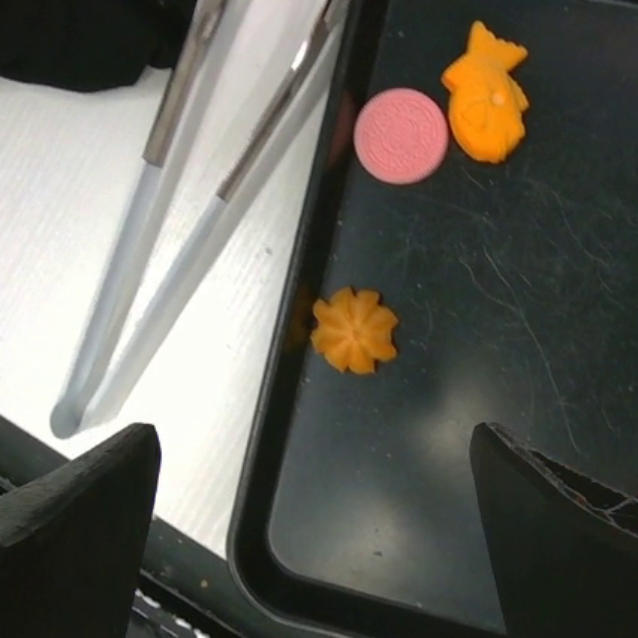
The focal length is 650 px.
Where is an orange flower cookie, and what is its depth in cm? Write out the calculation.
Position in the image: (354, 330)
Endpoints: (350, 372), (357, 289)
Size in pixels = sqrt((357 - 350)**2 + (372 - 289)**2) = 83 px
Physical size ~ 4.2 cm
Distance = focal length * physical size / size in pixels = 650 * 4.2 / 83 = 32.9 cm
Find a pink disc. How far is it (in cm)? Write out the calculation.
Position in the image: (402, 135)
Endpoints: (367, 102), (435, 170)
Size in pixels = sqrt((435 - 367)**2 + (170 - 102)**2) = 96 px
Physical size ~ 4.6 cm
Distance = focal length * physical size / size in pixels = 650 * 4.6 / 96 = 31.1 cm
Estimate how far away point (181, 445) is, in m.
0.342
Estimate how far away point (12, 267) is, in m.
0.343
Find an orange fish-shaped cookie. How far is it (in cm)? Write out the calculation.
Position in the image: (485, 93)
Endpoints: (449, 95), (524, 90)
Size in pixels = sqrt((524 - 449)**2 + (95 - 90)**2) = 75 px
Physical size ~ 3.5 cm
Distance = focal length * physical size / size in pixels = 650 * 3.5 / 75 = 30.3 cm
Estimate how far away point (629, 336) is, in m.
0.313
